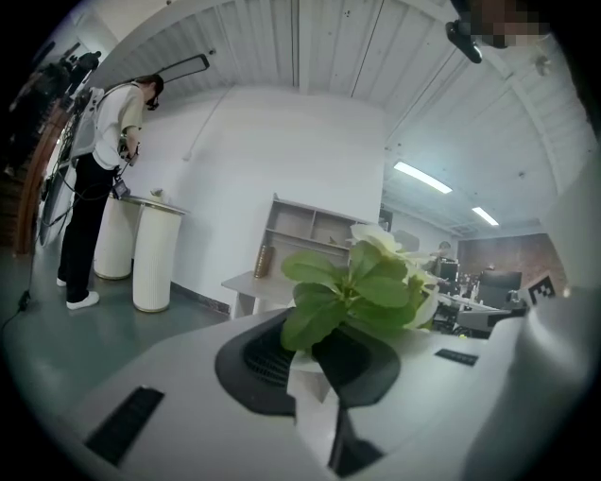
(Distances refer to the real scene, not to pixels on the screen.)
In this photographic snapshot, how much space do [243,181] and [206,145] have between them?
2.147 feet

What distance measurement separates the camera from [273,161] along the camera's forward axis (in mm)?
1130

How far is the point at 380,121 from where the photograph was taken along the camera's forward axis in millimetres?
1211

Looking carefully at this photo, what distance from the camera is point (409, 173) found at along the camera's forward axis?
1.709m

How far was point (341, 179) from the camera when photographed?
3.739 ft

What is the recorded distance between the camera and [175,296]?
3.265 feet

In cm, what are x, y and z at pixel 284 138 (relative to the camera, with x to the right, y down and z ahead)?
(-14.4, -94.4, 114.8)

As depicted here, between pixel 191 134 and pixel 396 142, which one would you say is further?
pixel 396 142

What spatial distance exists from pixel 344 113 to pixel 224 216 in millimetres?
1608

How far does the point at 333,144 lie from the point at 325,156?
0.170 m

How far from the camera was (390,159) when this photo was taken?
2084 mm

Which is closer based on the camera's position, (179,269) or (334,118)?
(179,269)

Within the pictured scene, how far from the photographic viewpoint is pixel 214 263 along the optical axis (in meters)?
1.066

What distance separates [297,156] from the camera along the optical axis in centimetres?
114.0

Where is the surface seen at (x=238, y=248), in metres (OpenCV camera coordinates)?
(-0.492, 0.060, 1.080)

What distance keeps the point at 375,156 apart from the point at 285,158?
86.2 centimetres

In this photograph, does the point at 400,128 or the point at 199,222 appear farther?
the point at 400,128
